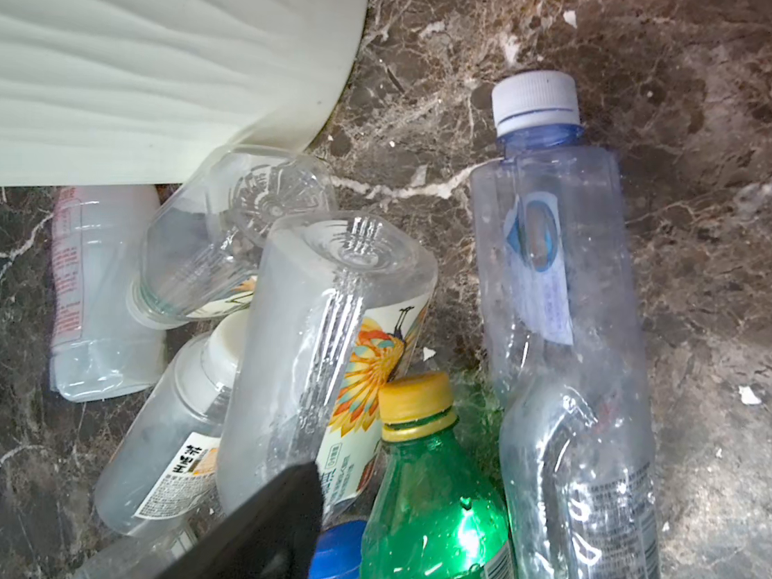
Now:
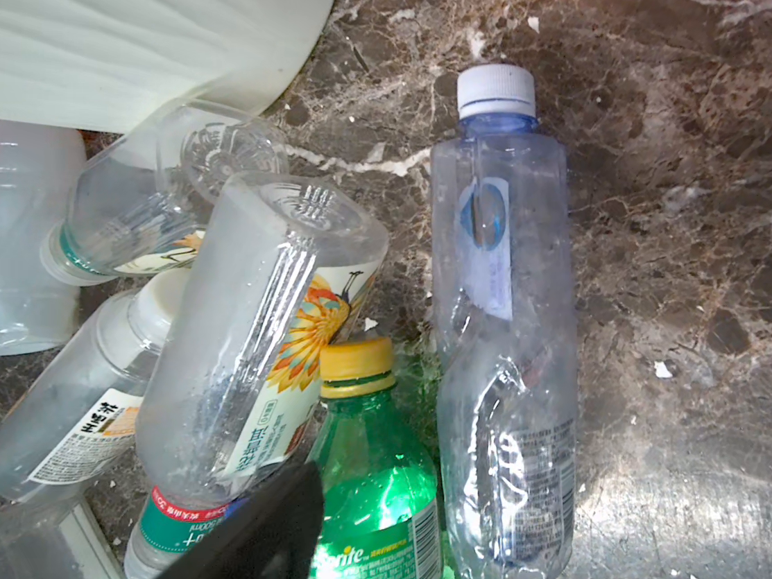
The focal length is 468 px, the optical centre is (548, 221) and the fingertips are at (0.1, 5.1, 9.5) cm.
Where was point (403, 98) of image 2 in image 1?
[440, 117]
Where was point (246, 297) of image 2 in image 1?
[299, 345]
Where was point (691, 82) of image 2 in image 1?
[759, 60]
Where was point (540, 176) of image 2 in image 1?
[591, 186]
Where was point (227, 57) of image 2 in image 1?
[265, 98]
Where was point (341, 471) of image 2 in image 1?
[409, 513]
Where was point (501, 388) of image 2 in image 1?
[568, 421]
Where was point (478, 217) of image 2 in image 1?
[528, 236]
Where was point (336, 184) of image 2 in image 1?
[383, 213]
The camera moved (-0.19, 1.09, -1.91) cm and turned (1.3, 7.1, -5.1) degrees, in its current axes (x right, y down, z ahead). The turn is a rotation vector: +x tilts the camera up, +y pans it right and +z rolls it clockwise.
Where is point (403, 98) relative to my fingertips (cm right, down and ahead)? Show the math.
Match in image 1: (440, 117)
Lens distortion: small
Without the rotation = (440, 117) rotated by (-1.3, -7.1, 5.1) degrees = (387, 112)
Shift in x = 387 - 403 = -16 px
Pixels from centre = 387 - 548 = -161 px
Depth = (focal length * move right - pixels from centre * move ahead) / shift = (468 * (-0.19) - (-161) * (-1.91)) / (-16) = (-88.92 - 307.51) / (-16) = -396.43 / (-16) = 24.8 cm
Right of the camera: about -7.7 cm
Down from the camera: about -6.1 cm
From the fingertips = (right, down, depth) - fingertips = (-7.7, -6.1, 24.8) - (0.1, 5.1, 9.5) = (-7.8, -11.2, 15.3) cm
Between the fingers? no
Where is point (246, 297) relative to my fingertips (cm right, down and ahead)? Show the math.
Match in image 1: (299, 345)
Lens distortion: small, but non-square pixels can throw off triangulation
Depth: about 18.7 cm
Right of the camera = (x - centre x) * depth / focal length = (246 - 548) * 18.7 / 468 = -12.1 cm
Down from the camera = (y - centre y) * depth / focal length = (297 - 221) * 18.7 / 468 = 3.0 cm
From the fingertips = (right, down, depth) - fingertips = (-12.1, 3.0, 18.7) - (0.1, 5.1, 9.5) = (-12.2, -2.1, 9.2) cm
Between the fingers? no
